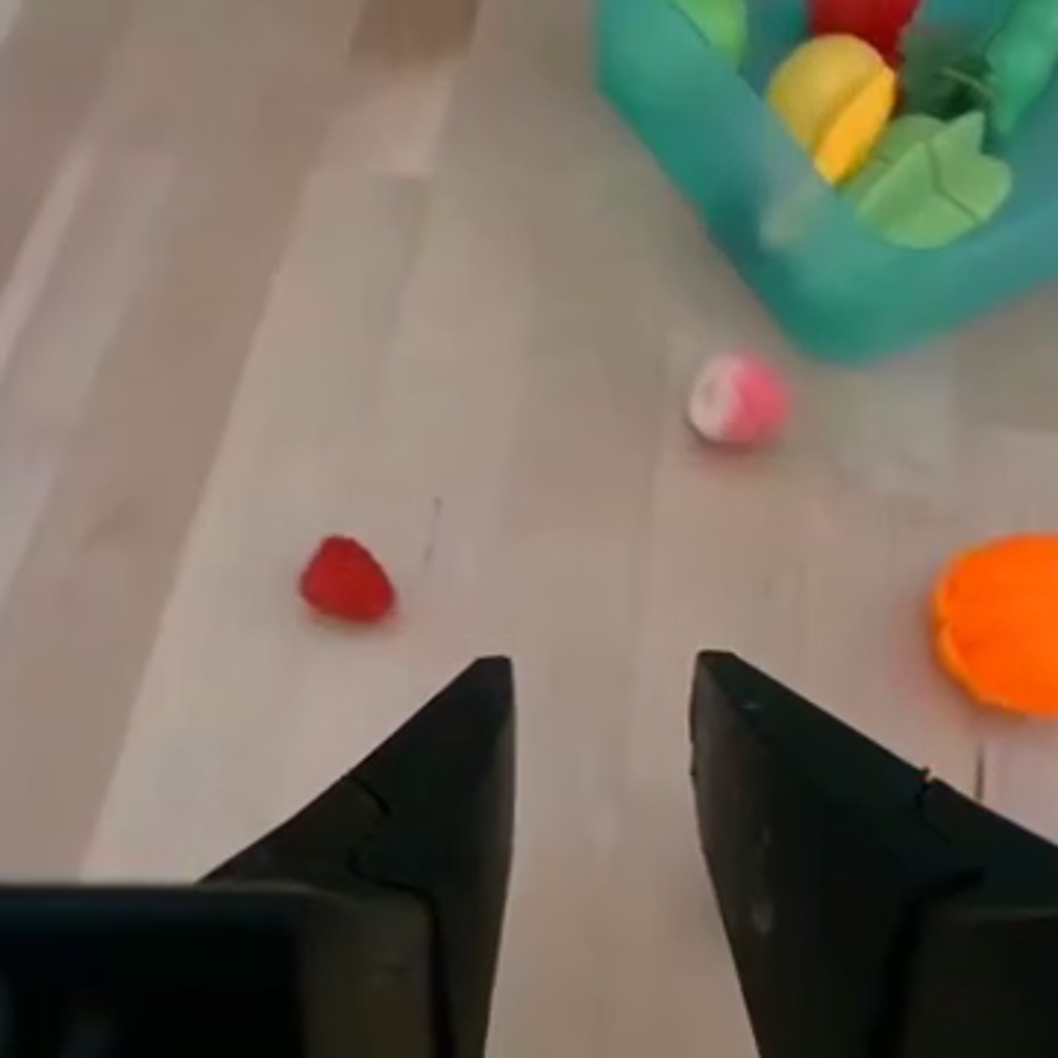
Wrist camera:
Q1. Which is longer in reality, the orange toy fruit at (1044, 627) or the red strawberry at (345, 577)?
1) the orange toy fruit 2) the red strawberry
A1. 1) the orange toy fruit

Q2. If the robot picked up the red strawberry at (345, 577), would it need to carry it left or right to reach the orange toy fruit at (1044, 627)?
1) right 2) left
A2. 1) right

